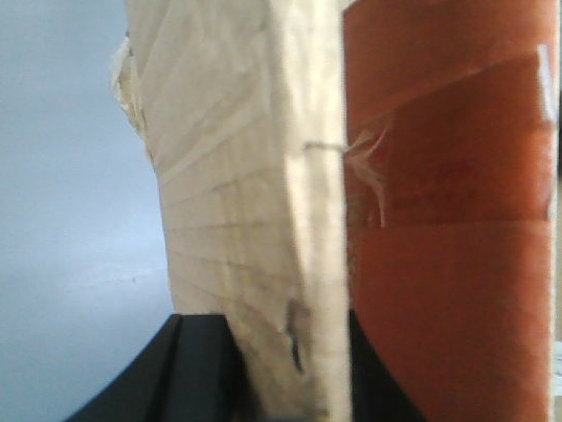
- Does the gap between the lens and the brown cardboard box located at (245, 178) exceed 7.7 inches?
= no
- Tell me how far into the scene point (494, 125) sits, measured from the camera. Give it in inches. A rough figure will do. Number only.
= 5
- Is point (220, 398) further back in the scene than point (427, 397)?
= no
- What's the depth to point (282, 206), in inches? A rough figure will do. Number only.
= 3
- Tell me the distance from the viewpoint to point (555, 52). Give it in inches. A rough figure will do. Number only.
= 5
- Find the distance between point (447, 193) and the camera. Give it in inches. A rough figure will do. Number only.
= 6
